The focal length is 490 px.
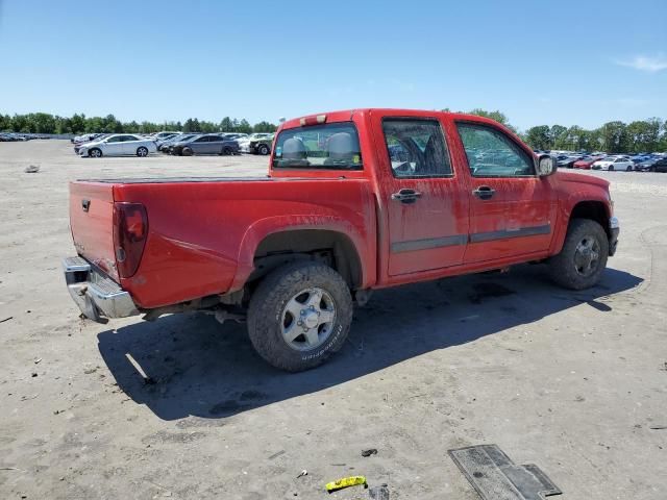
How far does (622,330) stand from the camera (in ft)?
14.5

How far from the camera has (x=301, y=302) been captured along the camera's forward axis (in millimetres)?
3586

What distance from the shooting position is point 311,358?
11.8 ft

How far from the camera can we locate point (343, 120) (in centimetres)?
414

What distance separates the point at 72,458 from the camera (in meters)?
2.61

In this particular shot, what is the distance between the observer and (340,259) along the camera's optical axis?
388 cm

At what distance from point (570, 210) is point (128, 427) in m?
4.60

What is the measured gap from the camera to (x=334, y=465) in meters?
2.56

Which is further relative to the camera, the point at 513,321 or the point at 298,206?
the point at 513,321

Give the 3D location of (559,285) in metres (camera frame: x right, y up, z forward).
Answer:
(2.61, -0.42, 5.68)

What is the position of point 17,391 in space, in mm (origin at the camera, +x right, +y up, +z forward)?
(-2129, -951, 3309)

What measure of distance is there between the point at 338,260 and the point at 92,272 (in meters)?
1.79

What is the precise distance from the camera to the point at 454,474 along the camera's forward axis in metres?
2.48

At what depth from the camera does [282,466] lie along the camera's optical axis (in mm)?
2551

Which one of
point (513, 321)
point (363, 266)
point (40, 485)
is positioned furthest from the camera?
point (513, 321)

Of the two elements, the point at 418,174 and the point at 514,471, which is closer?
the point at 514,471

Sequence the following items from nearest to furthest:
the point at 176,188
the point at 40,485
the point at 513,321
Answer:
the point at 40,485, the point at 176,188, the point at 513,321

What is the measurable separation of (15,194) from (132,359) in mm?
11256

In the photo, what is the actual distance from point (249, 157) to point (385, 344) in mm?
30939

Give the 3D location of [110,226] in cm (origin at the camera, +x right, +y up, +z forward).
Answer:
(-131, 14, 290)

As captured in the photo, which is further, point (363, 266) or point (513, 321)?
point (513, 321)

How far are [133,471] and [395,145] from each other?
2928 mm

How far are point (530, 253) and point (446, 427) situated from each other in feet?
8.79
